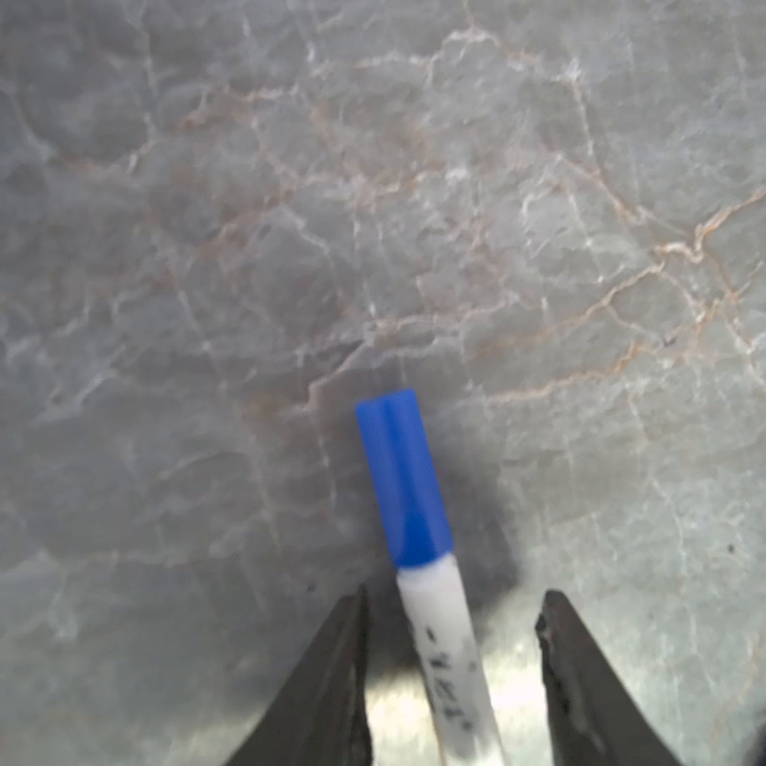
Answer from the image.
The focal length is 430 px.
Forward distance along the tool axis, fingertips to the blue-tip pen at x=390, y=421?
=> Estimated 1.5 centimetres.
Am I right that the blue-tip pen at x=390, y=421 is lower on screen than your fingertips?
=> No.
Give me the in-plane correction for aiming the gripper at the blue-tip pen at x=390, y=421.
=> The move is 1.0 centimetres left and 4.0 centimetres up.
